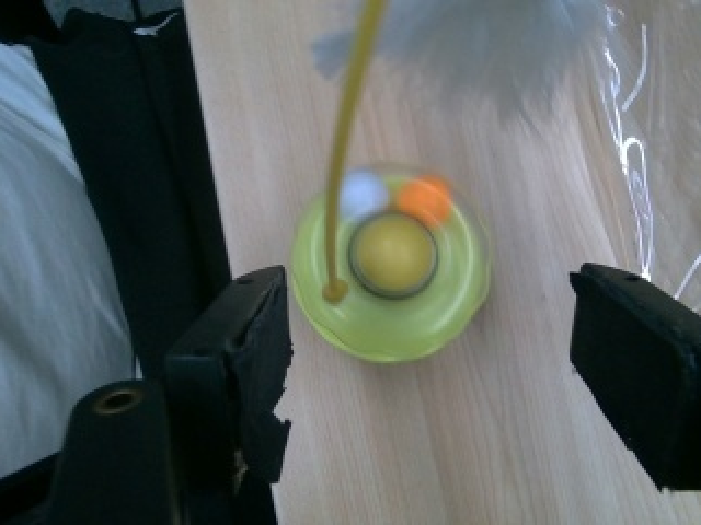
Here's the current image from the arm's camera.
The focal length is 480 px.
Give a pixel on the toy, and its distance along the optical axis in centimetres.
[393, 267], 21cm
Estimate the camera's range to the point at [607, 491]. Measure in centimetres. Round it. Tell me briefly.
The depth is 24cm.
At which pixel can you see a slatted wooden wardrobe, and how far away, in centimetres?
I can't see the slatted wooden wardrobe here.
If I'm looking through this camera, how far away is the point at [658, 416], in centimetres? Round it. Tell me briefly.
I'd say 7cm.
